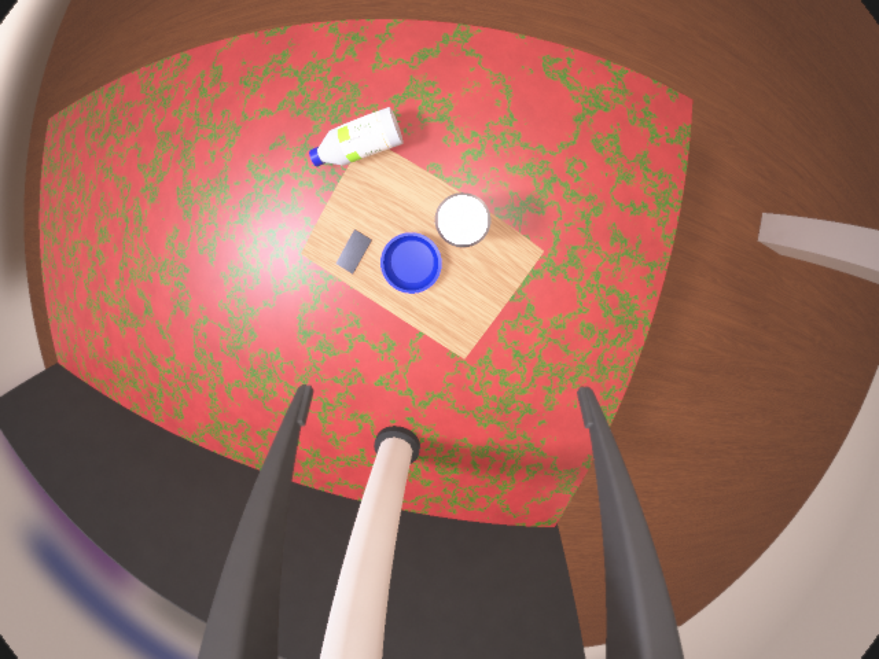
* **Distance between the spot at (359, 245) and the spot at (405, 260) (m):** 0.079
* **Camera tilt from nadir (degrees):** 19
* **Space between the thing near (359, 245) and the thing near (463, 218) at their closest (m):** 0.112
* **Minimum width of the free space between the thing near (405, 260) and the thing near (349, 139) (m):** 0.129
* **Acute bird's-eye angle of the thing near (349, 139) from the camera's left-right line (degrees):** 17
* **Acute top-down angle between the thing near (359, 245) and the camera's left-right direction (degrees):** 58
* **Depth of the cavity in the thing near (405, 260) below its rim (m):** 0.015
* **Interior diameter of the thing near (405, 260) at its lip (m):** 0.085
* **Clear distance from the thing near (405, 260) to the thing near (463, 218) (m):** 0.022
